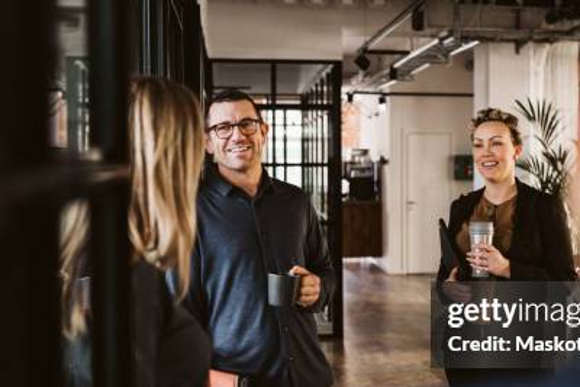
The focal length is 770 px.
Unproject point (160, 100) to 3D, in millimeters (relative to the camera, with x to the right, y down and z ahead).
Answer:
(-160, -114, 980)

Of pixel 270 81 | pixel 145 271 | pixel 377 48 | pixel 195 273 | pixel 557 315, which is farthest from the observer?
pixel 377 48

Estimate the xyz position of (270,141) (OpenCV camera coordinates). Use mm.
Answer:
(-174, -474, 7132)

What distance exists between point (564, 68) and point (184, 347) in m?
8.82

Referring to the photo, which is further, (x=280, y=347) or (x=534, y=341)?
(x=534, y=341)

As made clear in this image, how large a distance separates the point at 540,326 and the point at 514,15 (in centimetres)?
597

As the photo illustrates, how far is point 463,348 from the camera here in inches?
127

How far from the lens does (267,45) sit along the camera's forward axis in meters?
8.04

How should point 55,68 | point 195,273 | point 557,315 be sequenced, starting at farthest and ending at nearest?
point 557,315 > point 195,273 > point 55,68

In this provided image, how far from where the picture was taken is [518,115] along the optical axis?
8834 millimetres

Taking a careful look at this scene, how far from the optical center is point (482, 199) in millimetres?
3135

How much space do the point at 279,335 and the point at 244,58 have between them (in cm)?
613

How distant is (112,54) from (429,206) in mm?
12399

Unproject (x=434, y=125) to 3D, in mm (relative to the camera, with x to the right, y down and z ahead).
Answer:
(2415, -1142, 12878)

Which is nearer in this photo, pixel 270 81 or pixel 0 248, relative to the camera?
pixel 0 248

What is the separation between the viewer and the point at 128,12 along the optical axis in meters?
0.69

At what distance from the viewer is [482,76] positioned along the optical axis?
9165mm

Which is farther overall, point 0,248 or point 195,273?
point 195,273

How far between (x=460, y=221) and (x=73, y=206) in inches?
109

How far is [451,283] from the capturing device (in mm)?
2983

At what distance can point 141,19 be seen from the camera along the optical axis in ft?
6.50

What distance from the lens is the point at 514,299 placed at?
3.00 metres

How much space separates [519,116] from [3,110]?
29.5 feet
